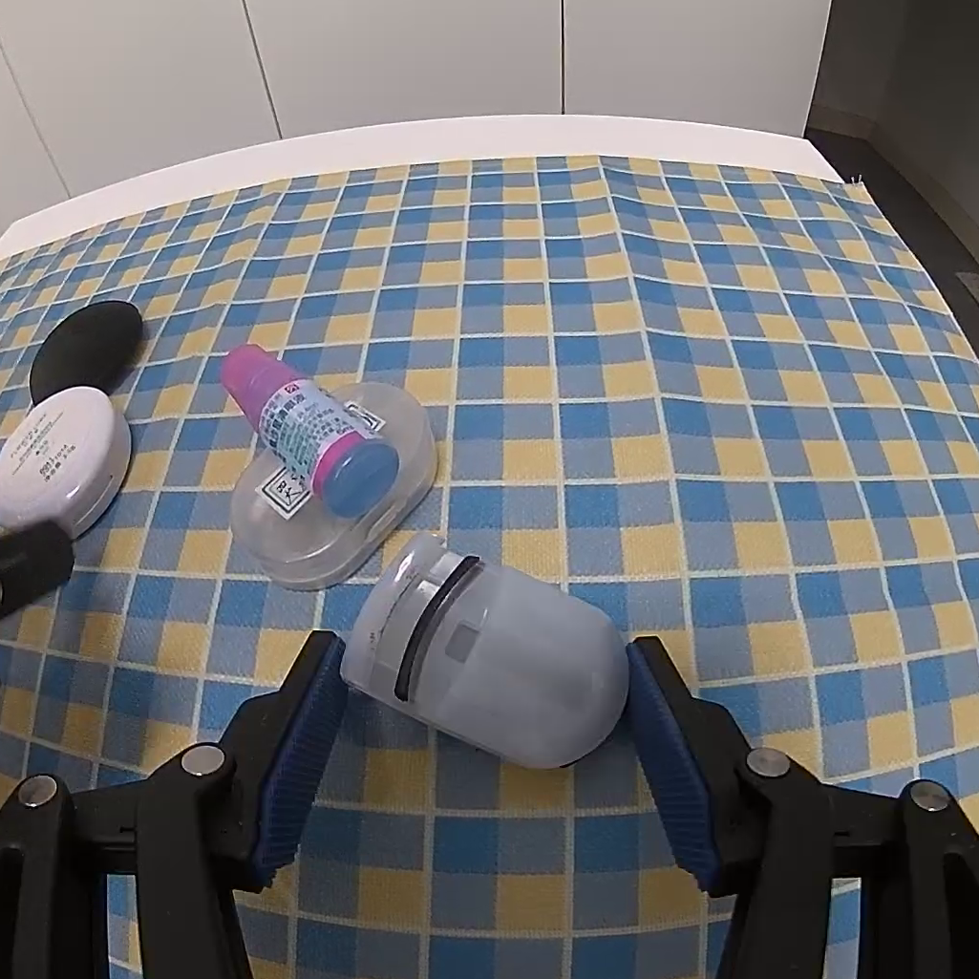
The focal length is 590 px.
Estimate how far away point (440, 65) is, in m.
0.750
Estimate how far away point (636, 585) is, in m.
0.140
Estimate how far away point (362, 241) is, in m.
0.222
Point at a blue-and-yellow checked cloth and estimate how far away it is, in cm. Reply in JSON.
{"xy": [706, 403], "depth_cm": 16.7}
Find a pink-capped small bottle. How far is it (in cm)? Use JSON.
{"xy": [351, 468], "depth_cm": 12.4}
